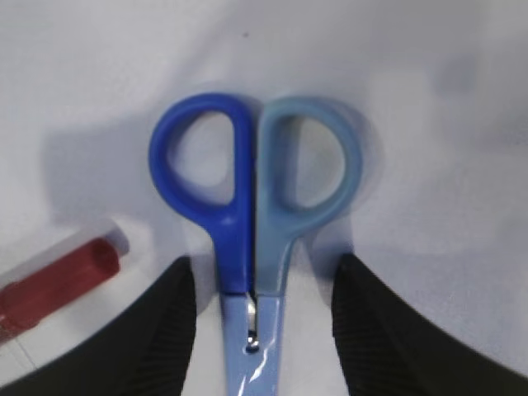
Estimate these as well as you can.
What's the straight-line gap from fingertip to the blue-handled scissors @ (x=254, y=199), in centimeters? No need to be exact. 3 cm
